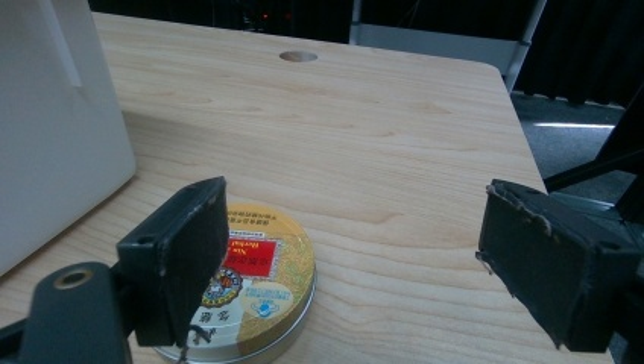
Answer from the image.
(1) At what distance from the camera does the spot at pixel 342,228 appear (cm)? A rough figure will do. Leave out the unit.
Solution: 18
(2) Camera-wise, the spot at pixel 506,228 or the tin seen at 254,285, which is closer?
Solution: spot at pixel 506,228
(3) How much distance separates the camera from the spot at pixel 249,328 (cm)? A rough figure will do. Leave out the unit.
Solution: 11
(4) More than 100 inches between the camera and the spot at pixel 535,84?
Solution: no
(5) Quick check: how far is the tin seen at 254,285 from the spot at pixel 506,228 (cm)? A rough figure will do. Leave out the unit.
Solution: 9
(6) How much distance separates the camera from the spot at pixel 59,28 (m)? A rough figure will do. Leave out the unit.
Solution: 0.14
